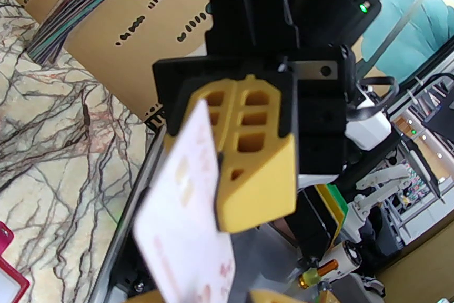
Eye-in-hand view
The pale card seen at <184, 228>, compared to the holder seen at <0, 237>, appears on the right side in the image.
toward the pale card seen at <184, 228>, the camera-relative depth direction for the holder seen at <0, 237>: closer
